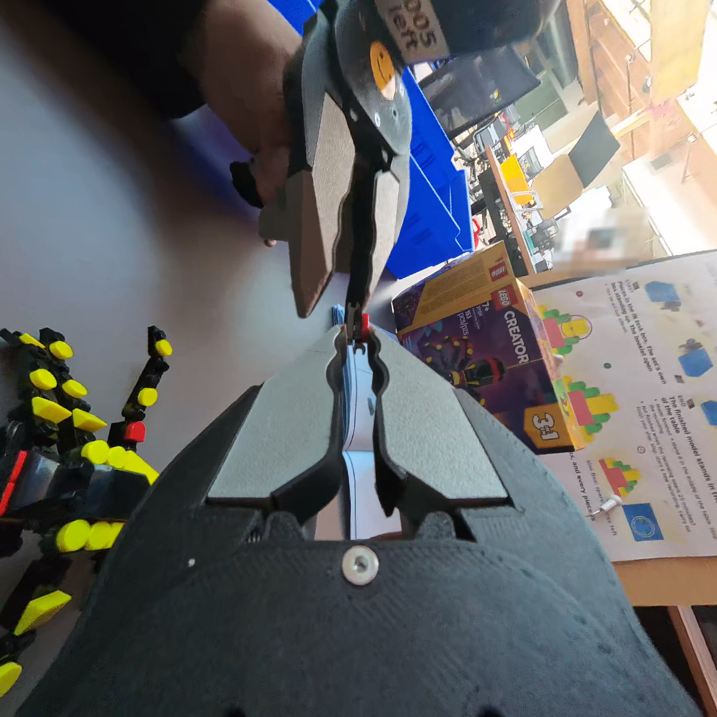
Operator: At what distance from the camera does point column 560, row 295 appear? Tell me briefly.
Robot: Roughly 35.3 cm from the viewpoint.
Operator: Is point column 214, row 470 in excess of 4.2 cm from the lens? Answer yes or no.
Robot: yes
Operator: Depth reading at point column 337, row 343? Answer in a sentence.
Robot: It's 12.4 cm away.
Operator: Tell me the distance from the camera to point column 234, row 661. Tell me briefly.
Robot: 4.0 cm.
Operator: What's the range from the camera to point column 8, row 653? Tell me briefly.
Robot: About 9.7 cm from the camera.
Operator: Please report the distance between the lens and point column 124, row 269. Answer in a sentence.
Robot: The depth is 16.7 cm.
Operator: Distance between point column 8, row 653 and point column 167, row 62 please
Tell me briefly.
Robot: Roughly 29.6 cm.
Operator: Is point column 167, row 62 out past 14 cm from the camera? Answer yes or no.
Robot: yes
